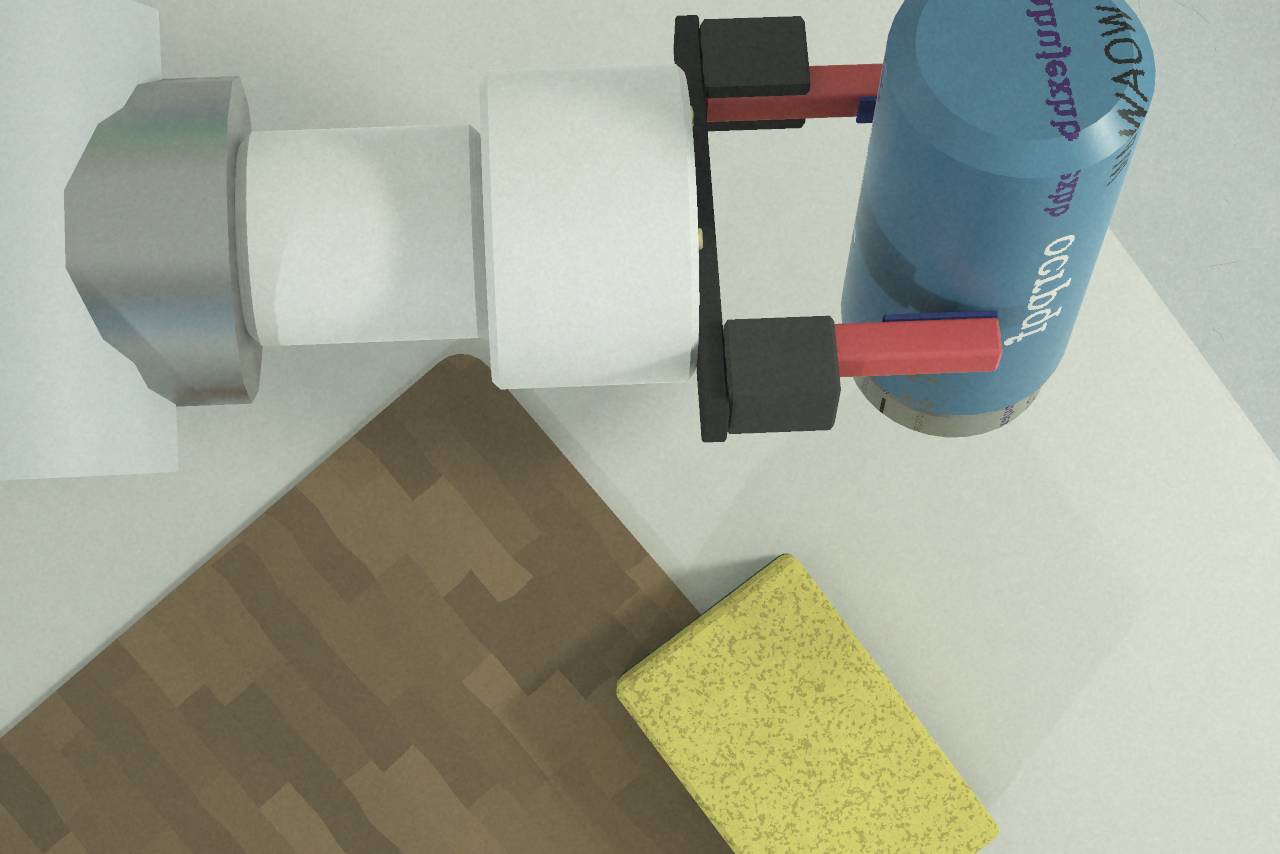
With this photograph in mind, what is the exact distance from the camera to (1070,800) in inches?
31.99

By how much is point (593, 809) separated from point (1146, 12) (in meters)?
0.82

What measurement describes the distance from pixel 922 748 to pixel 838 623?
0.144ft

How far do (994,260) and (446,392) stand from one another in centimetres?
24.1

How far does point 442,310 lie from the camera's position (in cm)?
63.3

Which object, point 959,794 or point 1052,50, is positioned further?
point 959,794

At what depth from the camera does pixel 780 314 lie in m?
0.81

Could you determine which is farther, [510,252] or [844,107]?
[844,107]

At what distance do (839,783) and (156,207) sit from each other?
284 mm

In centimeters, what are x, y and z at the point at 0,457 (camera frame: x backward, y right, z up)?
(-59.8, -14.3, -0.7)

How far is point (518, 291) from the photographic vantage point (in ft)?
2.02

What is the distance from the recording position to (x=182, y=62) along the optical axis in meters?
0.81

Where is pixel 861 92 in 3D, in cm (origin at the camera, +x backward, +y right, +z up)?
(-66.4, 5.5, 8.3)

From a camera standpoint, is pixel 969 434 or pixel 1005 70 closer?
pixel 1005 70

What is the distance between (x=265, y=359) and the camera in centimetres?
81.3

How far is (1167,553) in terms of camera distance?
81.3 cm

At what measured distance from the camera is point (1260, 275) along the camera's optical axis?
148.6 cm

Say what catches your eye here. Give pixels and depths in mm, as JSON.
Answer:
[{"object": "jar", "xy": [993, 187], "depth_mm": 589}]
